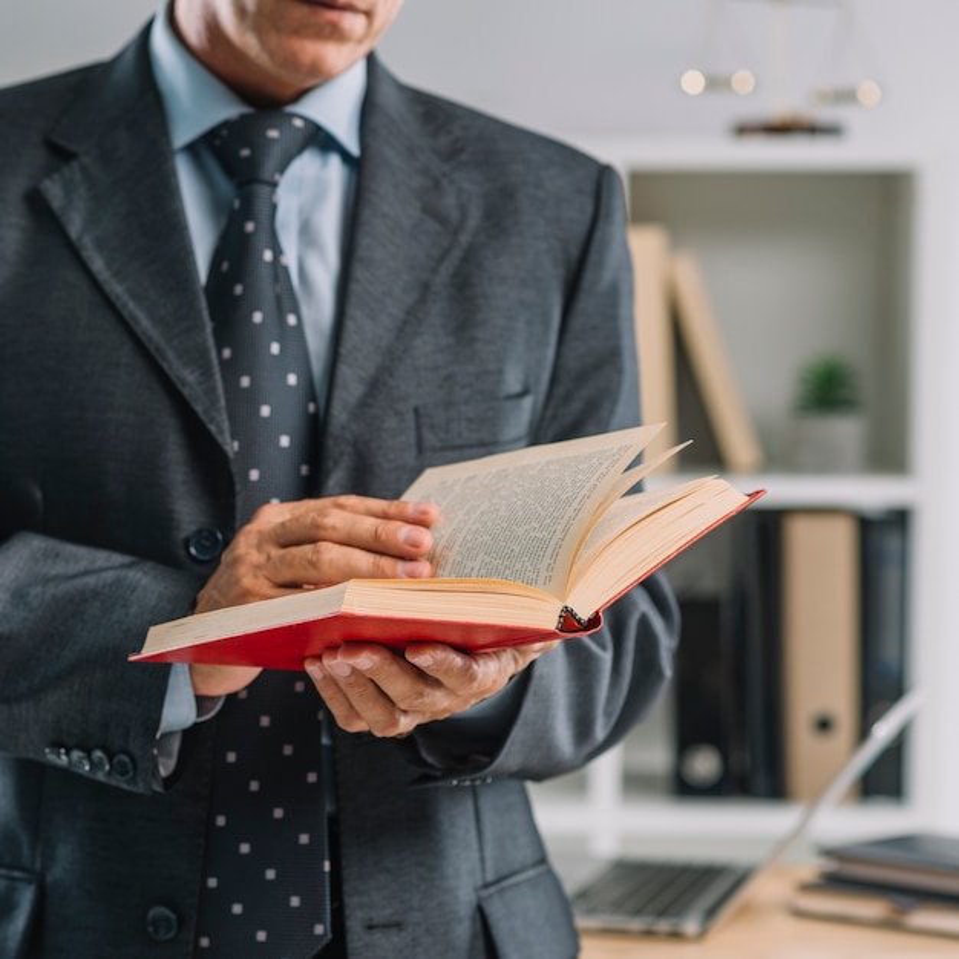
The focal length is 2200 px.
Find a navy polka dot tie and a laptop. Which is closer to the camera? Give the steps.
Navy polka dot tie: at (270, 466), depth ≈ 146.7 cm
Laptop: at (714, 883), depth ≈ 189.2 cm
Comparison: 146.7 < 189.2
Closer to the camera: navy polka dot tie
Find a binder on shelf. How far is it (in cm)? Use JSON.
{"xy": [818, 645], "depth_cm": 238.8}
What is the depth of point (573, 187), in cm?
161.0
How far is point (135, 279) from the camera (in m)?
1.480
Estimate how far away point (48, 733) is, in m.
1.397
